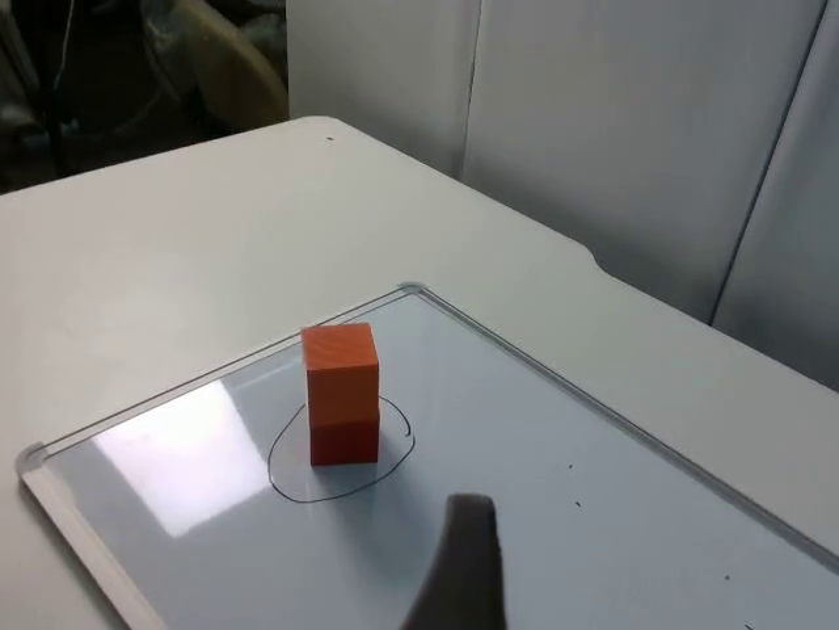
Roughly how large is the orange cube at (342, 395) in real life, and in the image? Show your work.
Real span ≈ 10.5 cm
Endpoints: (338, 326), (347, 462)
Span in the image = sqrt((347 - 338)^2 + (462 - 326)^2) = 136 px
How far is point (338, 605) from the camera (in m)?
0.504
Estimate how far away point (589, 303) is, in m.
0.826
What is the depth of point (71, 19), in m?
3.210
